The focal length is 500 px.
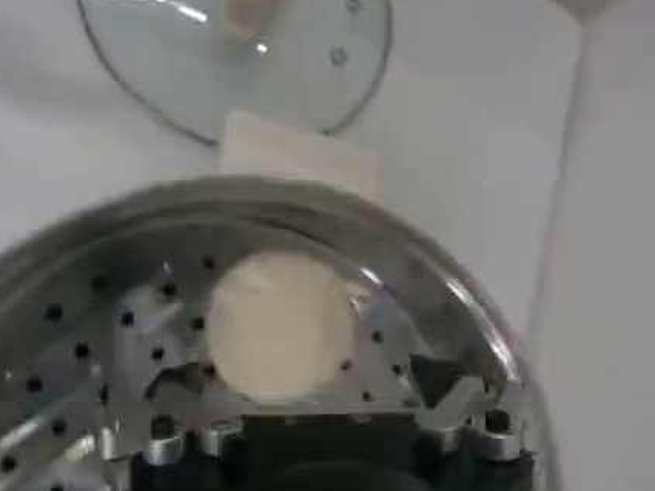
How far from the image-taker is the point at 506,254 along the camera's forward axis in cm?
52.6

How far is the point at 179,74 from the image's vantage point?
409mm

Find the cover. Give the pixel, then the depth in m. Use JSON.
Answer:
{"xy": [230, 28], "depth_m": 0.405}

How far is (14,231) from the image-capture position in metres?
0.35

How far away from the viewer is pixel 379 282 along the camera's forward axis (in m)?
0.25

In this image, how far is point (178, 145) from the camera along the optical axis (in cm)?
40.3

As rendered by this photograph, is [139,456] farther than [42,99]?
No

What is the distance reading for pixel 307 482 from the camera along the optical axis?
0.11m

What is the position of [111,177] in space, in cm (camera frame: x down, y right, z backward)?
(-5.3, -16.9, -38.0)

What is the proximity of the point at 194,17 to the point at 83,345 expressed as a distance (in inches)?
12.19

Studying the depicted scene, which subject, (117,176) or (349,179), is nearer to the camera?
(349,179)

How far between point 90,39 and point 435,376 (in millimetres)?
373

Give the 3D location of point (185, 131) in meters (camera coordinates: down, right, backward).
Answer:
(-0.093, -0.117, -0.405)

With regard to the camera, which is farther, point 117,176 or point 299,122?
point 299,122

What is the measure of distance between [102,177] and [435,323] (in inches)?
10.87

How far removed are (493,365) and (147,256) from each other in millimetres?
169

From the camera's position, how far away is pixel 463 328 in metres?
0.24

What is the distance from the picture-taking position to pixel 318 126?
1.488 ft
